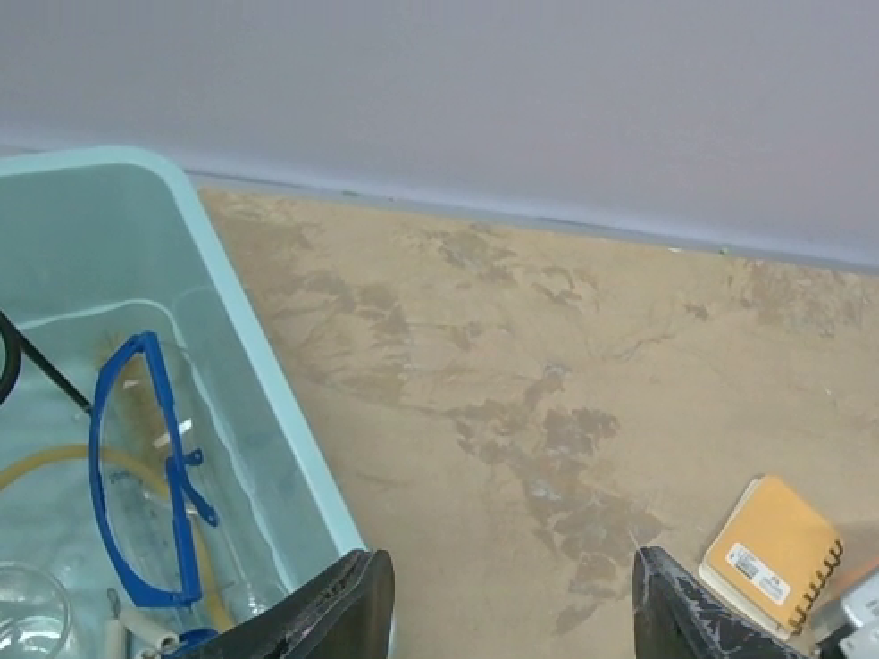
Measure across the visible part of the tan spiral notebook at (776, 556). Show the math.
True size ≈ 8.3 cm
Edges: (725, 524), (822, 585)
Size in pixels = √((822 − 725)² + (585 − 524)²) = 115 px
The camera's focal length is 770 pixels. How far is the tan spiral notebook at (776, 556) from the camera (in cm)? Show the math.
Distance = focal length × true size ÷ size in pixels = 770 × 8.3 ÷ 115 = 55.6 cm
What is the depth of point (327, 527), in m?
0.319
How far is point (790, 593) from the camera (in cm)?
54.5
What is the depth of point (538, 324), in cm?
60.0
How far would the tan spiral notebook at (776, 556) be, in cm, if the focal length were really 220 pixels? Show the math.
Distance = focal length × true size ÷ size in pixels = 220 × 8.3 ÷ 115 = 15.9 cm
